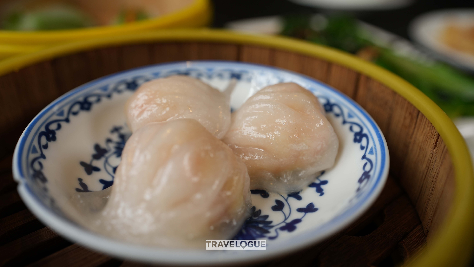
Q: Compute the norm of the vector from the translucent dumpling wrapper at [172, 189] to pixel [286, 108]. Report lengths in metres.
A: Close to 0.059 m.
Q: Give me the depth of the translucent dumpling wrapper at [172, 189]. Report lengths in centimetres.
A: Approximately 13.4 cm.
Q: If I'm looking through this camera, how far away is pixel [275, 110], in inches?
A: The depth is 6.6 in.
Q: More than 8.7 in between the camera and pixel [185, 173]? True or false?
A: False.
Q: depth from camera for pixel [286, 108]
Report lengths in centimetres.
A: Maybe 16.8 cm.
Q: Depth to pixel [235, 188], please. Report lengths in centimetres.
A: The depth is 14.3 cm.
